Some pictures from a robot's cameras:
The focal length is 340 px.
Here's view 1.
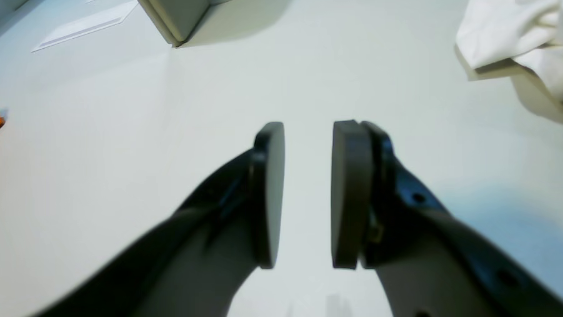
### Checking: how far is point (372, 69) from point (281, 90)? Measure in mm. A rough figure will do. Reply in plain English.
The straight-line distance between point (372, 69) and point (281, 90) is 83 millimeters.

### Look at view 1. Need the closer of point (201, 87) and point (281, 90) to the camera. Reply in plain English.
Between point (201, 87) and point (281, 90), the one more in the foreground is point (281, 90).

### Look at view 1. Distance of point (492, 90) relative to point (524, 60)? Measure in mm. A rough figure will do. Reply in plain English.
A string stretched from point (524, 60) to point (492, 90) would measure 26 millimeters.

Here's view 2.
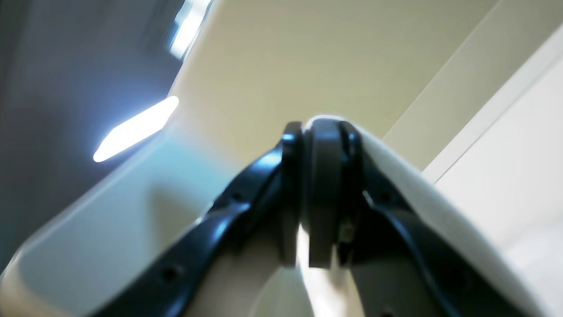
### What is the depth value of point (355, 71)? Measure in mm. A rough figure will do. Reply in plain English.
The distance between the lens and point (355, 71) is 636 millimeters.

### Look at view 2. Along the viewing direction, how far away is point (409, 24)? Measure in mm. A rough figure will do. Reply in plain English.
Point (409, 24) lies at roughly 578 millimeters from the camera.

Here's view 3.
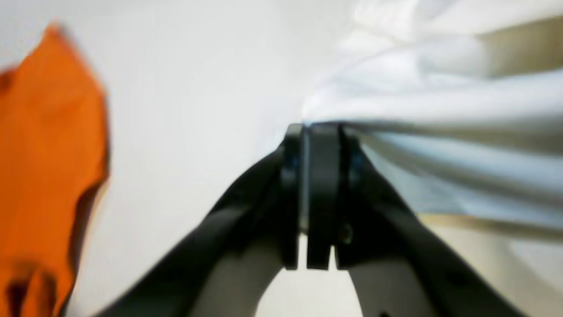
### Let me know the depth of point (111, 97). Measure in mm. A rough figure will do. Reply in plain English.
Seen from the camera, point (111, 97) lies at a depth of 338 millimeters.

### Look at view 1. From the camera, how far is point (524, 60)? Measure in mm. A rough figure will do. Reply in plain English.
Relative to the camera, point (524, 60) sits at a depth of 201 millimeters.

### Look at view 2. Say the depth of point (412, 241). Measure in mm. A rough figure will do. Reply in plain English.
The distance between the lens and point (412, 241) is 67 millimeters.

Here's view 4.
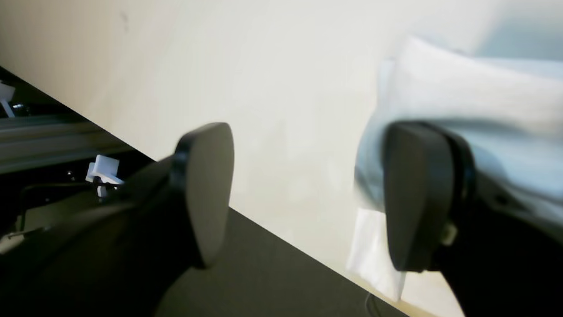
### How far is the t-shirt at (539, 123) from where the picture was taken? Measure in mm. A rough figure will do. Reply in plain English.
From where the picture was taken, the t-shirt at (539, 123) is about 136 millimeters away.

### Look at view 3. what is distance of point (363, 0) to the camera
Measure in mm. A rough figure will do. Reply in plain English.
The photo places point (363, 0) at a depth of 234 millimeters.

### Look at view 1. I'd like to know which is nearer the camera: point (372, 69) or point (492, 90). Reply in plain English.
Point (372, 69) and point (492, 90) differ in depth, and the closer of them is point (492, 90).

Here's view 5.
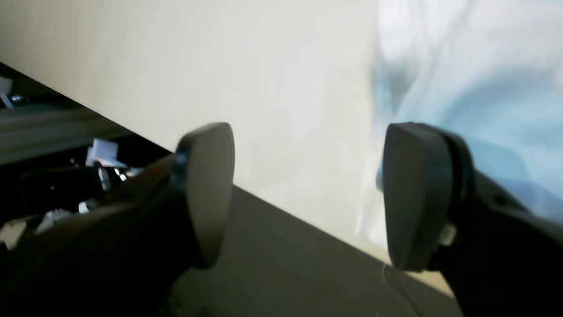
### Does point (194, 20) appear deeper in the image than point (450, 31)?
Yes.

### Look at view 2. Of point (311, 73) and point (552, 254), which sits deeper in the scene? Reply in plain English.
Of point (311, 73) and point (552, 254), the one sitting further away is point (311, 73).

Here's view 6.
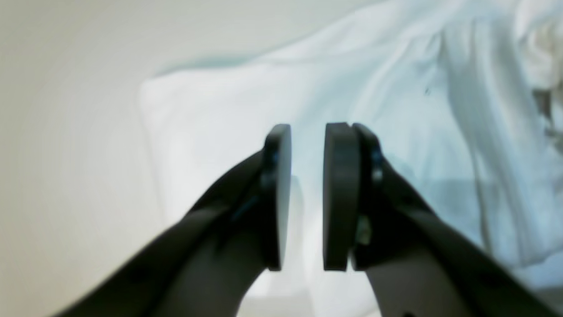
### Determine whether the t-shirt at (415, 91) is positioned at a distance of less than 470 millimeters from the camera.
Yes.

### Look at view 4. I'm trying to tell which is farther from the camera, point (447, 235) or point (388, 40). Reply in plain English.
Of point (447, 235) and point (388, 40), the camera is farther from point (388, 40).

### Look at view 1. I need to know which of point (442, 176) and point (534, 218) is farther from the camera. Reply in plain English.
Seen from the camera, of point (442, 176) and point (534, 218) the further one is point (442, 176).

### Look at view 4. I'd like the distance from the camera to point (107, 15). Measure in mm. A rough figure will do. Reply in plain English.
The camera sees point (107, 15) at a depth of 374 millimeters.

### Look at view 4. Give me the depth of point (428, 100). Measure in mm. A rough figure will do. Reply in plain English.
Point (428, 100) has a depth from the camera of 168 millimeters.

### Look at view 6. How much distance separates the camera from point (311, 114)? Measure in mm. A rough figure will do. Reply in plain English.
The camera sees point (311, 114) at a depth of 218 millimeters.

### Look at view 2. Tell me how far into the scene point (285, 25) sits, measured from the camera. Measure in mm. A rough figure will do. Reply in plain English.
Relative to the camera, point (285, 25) sits at a depth of 636 millimeters.

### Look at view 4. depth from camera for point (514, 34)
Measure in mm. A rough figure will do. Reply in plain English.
From the lens, point (514, 34) is about 140 millimeters away.

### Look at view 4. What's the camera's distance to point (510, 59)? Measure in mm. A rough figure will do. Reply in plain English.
From the lens, point (510, 59) is about 142 millimeters away.

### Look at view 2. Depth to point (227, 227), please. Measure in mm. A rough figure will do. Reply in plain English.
From the lens, point (227, 227) is about 75 millimeters away.

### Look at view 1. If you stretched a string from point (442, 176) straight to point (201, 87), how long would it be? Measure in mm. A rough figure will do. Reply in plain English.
The distance of point (442, 176) from point (201, 87) is about 265 millimeters.

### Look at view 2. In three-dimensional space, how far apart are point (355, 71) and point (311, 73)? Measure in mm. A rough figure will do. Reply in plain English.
The straight-line distance between point (355, 71) and point (311, 73) is 86 millimeters.

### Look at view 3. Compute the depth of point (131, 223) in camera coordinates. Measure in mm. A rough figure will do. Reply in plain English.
The distance from the camera to point (131, 223) comes out to 308 millimeters.

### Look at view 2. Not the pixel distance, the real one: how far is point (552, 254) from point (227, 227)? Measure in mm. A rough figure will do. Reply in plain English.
The distance separating point (552, 254) and point (227, 227) is roughly 400 millimeters.

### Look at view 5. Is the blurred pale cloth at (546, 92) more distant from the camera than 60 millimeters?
Yes.

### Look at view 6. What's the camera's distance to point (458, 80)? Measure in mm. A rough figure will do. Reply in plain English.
The distance from the camera to point (458, 80) is 212 millimeters.

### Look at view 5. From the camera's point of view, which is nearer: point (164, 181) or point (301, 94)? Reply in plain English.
Between point (164, 181) and point (301, 94), the lens is nearest to point (164, 181).

